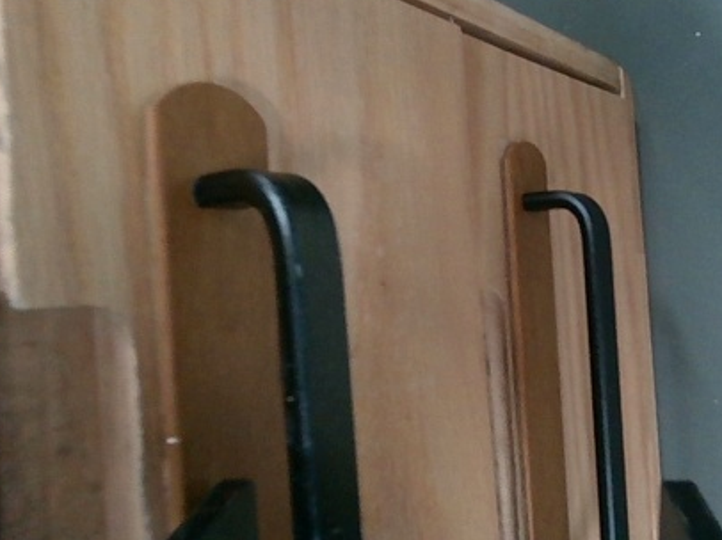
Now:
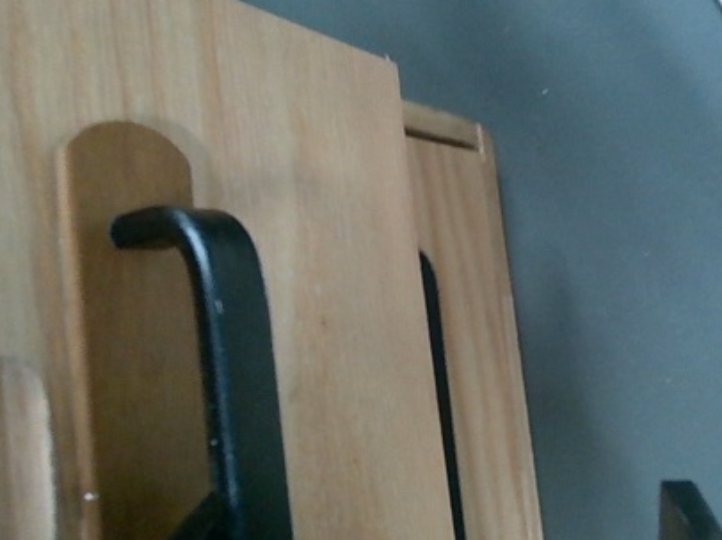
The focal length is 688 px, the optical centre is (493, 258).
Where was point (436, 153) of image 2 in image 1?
[586, 94]
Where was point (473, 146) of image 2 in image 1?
[617, 90]
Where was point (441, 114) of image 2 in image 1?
[589, 53]
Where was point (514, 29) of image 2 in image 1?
out of view
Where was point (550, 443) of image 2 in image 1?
[677, 410]
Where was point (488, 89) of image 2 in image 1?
[631, 29]
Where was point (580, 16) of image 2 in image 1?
out of view
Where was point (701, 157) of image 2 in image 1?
out of view
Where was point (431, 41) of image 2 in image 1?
out of view
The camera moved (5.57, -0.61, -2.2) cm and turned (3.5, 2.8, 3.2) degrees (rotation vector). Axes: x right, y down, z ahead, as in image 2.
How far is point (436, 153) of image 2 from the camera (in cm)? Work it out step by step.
In image 1: (586, 94)
Lens distortion: small
Corrected for the turn = (586, 94) rotated by (-3.5, -2.8, -3.2) degrees = (543, 135)
Shift in x = 543 - 436 = 107 px
Pixels from centre = 543 - 493 = 50 px
Depth = (focal length * move right - pixels from centre * move ahead) / shift = (688 * 5.57 - 50 * (-2.2)) / 107 = (3832.16 - (-110)) / 107 = 3942.16 / 107 = 36.8 cm
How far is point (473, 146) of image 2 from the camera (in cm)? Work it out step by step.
In image 1: (617, 90)
Lens distortion: small
Corrected for the turn = (617, 90) rotated by (-3.5, -2.8, -3.2) degrees = (573, 129)
Shift in x = 573 - 473 = 100 px
Pixels from centre = 573 - 493 = 80 px
Depth = (focal length * move right - pixels from centre * move ahead) / shift = (688 * 5.57 - 80 * (-2.2)) / 100 = (3832.16 - (-176)) / 100 = 4008.16 / 100 = 40.1 cm
